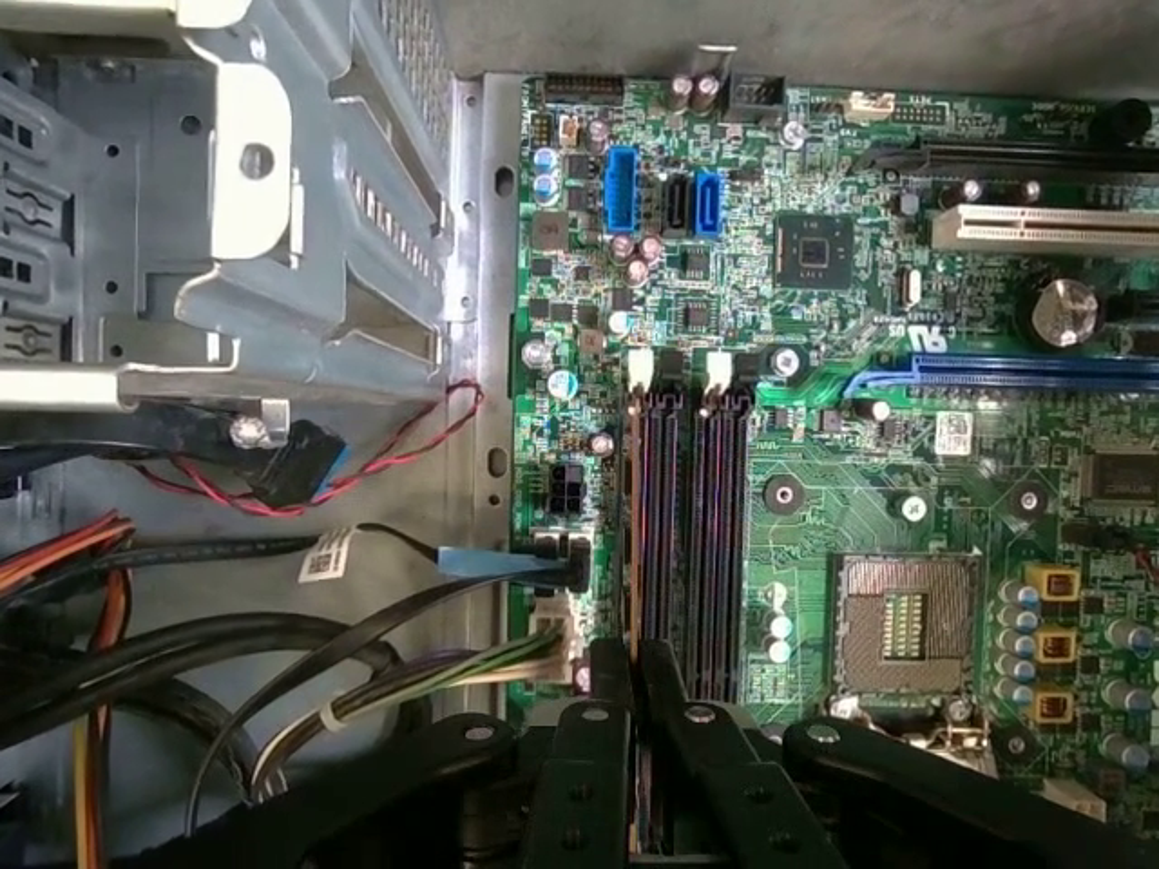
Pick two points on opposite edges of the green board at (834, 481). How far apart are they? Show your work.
True span ≈ 17.8 cm
Endpoints: (834, 89), (834, 694)
Span in pixels = 694 - 89 = 605 px
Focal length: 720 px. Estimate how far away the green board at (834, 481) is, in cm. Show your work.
Distance from the camera = focal length * true span / span in pixels = 720 * 17.8 / 605 = 21.2 cm
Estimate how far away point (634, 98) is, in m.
0.20
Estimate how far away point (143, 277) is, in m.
0.21
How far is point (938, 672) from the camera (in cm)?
21.3
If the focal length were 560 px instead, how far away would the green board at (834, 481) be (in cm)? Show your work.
Distance from the camera = focal length * true span / span in pixels = 560 * 17.8 / 605 = 16.5 cm
